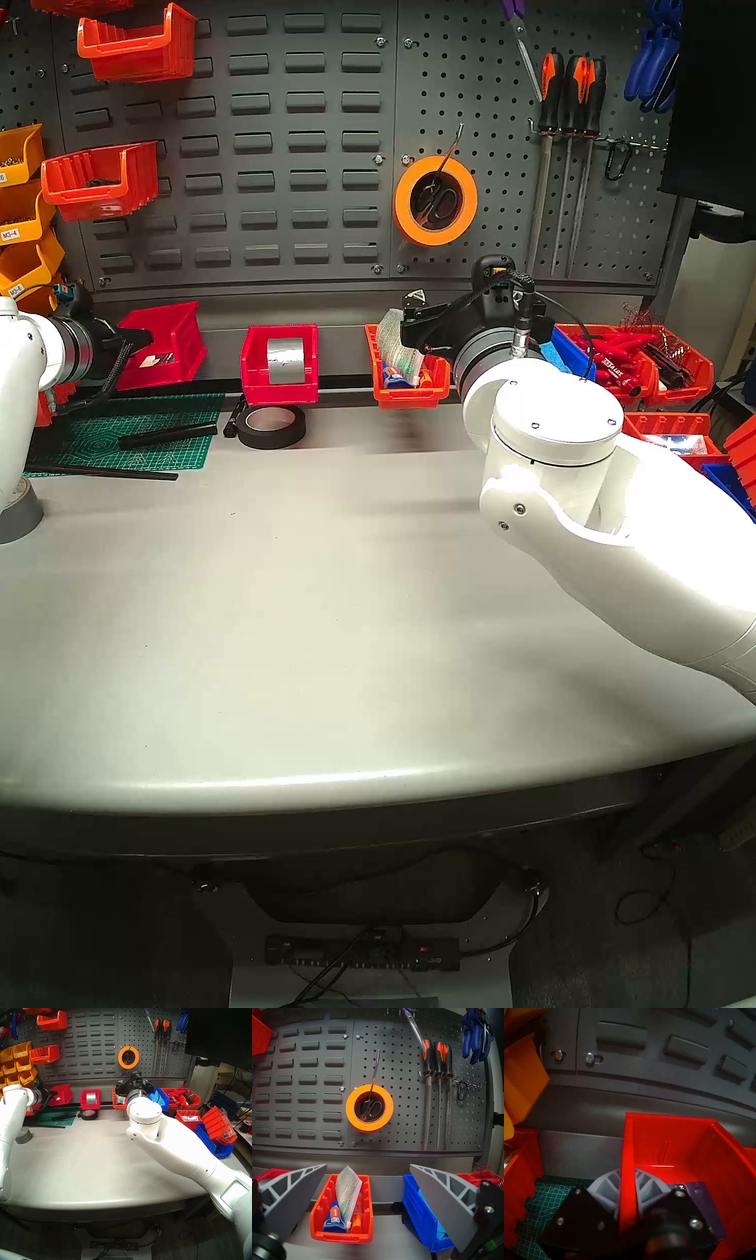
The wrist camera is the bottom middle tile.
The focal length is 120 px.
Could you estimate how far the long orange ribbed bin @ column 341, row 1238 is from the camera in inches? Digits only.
7.0
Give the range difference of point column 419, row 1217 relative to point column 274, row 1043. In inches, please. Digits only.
-1.5
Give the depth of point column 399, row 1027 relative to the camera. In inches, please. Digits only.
12.7
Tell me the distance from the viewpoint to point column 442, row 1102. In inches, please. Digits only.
14.1
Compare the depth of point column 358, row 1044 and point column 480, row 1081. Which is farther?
point column 480, row 1081
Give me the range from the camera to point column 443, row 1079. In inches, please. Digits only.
13.7
